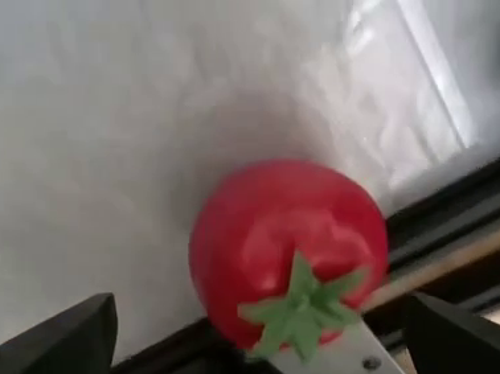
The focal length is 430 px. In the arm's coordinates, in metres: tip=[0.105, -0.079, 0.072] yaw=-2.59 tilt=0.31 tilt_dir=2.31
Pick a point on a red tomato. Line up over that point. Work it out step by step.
Red tomato: pixel (286, 251)
Where the gripper would land: (250, 241)
Error right in the image ≈ 0.011 m
Error up in the image ≈ -0.002 m
Image right, in the arm's axes = (cos(yaw), sin(yaw)) = (cos(-2.59), sin(-2.59)) = (-0.852, -0.524)
Image up, in the arm's axes = (-sin(yaw), cos(yaw)) = (0.524, -0.852)
Move = error right * image right + error up * image up = 0.011 * (-0.852, -0.524) + (-0.002) * (0.524, -0.852) = (-0.010, -0.004) m
Goal = tip + move = (0.105, -0.079) + (-0.010, -0.004) = (0.095, -0.083) m
Length of the move = sqrt((-0.010)^2 + (-0.004)^2) = 0.011 m
Lined up before moving (within 0.02 m)? 0.011 < 0.02, so yes
